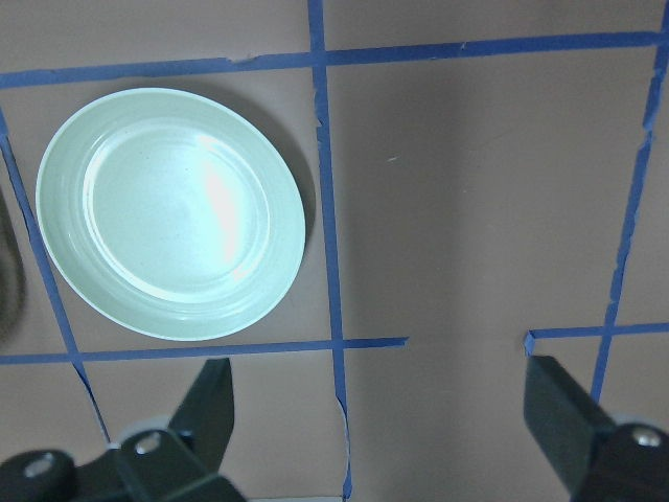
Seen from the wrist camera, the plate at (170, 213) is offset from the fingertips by 5.9 inches left.
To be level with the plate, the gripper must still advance 8.8 inches.
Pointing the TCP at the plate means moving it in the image up.
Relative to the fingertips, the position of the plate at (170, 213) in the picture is higher.
